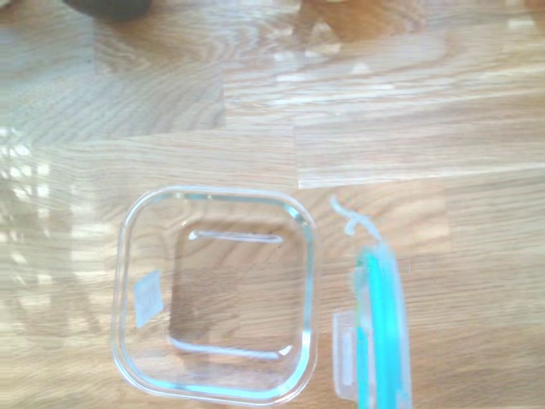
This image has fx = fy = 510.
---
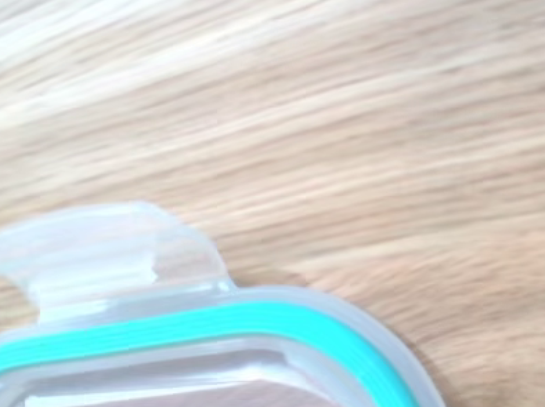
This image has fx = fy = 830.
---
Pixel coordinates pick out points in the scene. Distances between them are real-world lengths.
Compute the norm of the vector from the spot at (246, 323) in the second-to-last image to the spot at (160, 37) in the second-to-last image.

around 22.5 cm

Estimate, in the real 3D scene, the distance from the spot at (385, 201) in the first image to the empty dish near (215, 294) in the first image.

around 13.8 cm

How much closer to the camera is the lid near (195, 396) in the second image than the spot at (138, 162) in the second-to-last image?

21.1 cm

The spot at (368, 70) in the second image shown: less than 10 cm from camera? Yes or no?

no

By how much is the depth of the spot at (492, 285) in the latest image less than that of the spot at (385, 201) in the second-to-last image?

20.7 cm

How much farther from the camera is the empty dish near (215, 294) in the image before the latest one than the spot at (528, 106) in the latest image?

22.2 cm

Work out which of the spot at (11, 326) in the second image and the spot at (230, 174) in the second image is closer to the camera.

the spot at (230, 174) in the second image

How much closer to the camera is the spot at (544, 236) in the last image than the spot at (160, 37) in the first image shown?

24.9 cm

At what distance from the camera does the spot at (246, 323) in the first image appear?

around 36.1 cm

